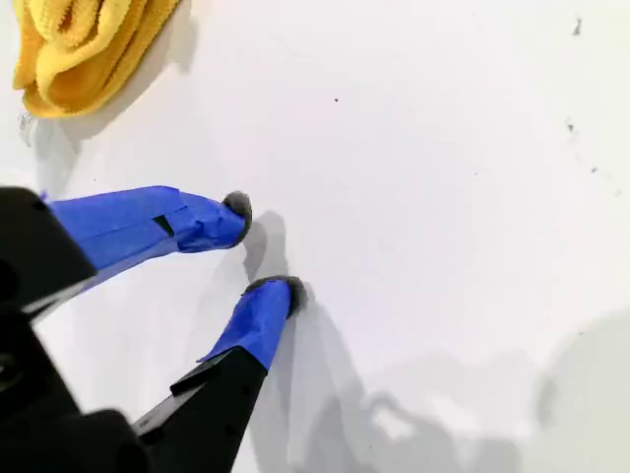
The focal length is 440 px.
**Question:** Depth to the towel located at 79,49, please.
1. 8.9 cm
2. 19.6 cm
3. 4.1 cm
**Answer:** 2.

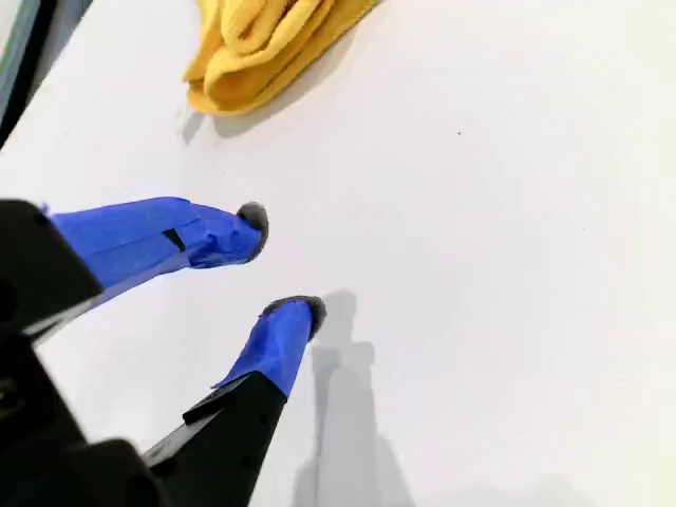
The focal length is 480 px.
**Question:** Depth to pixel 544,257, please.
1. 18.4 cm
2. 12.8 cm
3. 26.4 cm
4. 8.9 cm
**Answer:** 2.

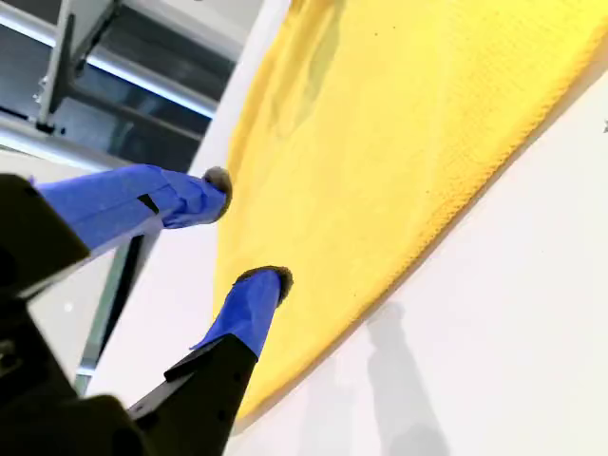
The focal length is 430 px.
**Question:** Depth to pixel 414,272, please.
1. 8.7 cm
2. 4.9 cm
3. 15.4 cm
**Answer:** 3.

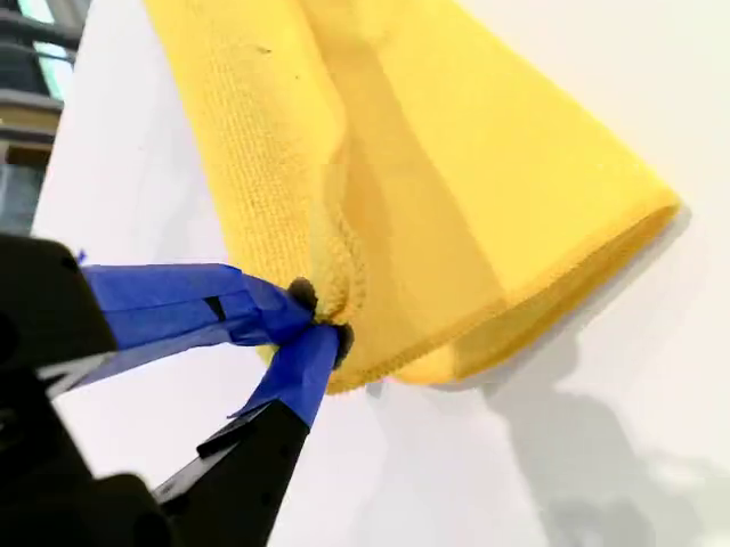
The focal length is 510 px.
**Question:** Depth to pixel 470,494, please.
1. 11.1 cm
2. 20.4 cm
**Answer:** 2.

